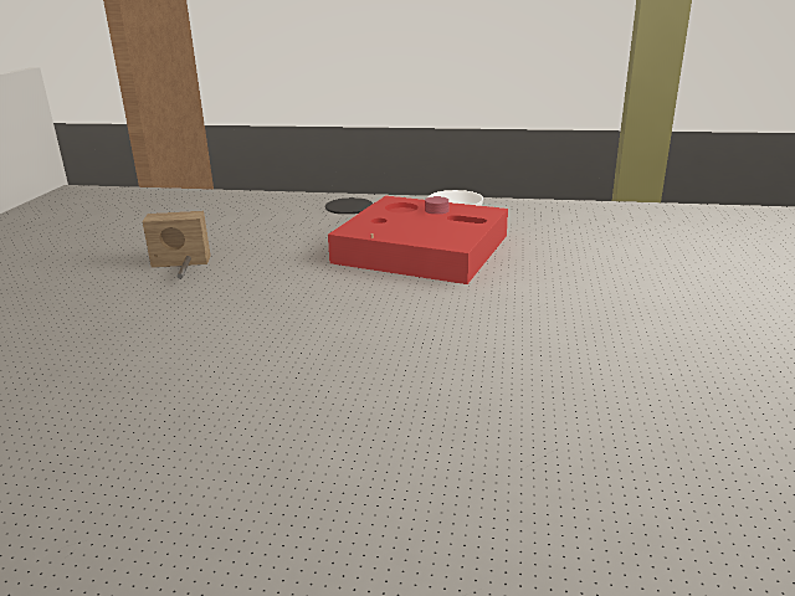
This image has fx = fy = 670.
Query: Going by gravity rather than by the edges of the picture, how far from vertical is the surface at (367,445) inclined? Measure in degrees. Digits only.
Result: 90
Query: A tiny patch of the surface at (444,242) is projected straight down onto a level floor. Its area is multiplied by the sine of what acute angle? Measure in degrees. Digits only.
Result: 89
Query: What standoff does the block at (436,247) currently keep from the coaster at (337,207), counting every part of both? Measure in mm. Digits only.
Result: 67
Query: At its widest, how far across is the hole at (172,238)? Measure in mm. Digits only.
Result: 36
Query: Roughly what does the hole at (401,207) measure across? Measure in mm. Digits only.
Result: 54
